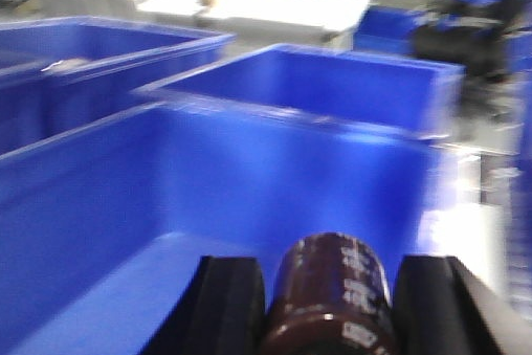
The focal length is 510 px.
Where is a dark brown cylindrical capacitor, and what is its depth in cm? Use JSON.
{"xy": [332, 311], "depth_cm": 10.4}
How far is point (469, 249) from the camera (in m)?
0.692
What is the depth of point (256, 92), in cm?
87.2
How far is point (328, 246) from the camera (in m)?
0.135
